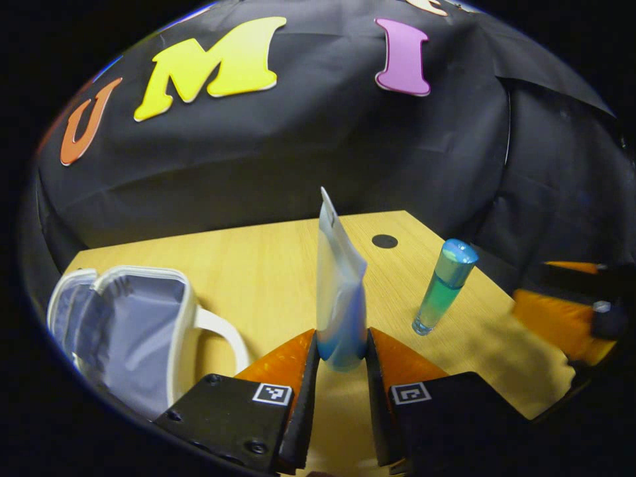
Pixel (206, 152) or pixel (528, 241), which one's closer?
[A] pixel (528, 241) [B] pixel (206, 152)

B

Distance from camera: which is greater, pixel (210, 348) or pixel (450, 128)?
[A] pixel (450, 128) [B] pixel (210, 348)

A

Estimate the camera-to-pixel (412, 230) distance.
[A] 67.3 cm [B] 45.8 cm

B

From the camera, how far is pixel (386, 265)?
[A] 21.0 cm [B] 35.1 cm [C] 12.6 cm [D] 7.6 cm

B

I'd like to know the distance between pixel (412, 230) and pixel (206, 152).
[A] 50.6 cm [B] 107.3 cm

A

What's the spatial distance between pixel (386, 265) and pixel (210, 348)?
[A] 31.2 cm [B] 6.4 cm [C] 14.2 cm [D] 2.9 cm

A

